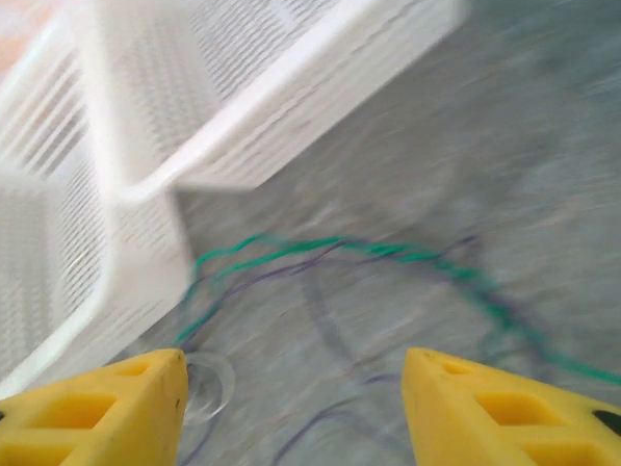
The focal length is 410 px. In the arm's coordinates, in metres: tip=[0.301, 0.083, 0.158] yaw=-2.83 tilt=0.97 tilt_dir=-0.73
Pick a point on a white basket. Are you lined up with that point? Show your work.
White basket: at (215, 79)
Where the gripper would land, going straight down: (465, 362)
Error right in the picture ≈ -0.187 m
Error up in the picture ≈ 0.249 m
Picture right, in the arm's axes = (cos(yaw), sin(yaw)) = (cos(-2.83), sin(-2.83)) = (-0.952, -0.307)
Picture up, in the arm's axes = (-sin(yaw), cos(yaw)) = (0.307, -0.952)
Move = error right × picture right + error up × picture up = -0.187 × (-0.952, -0.307) + 0.249 × (0.307, -0.952) = (0.254, -0.180) m
New position = tip + move = (0.301, 0.083) + (0.254, -0.180) = (0.555, -0.097) m
Distance to move = √(0.254² + (-0.180)²) = 0.311 m
Lined up (within 0.02 m)? 0.311 ≥ 0.02, so no
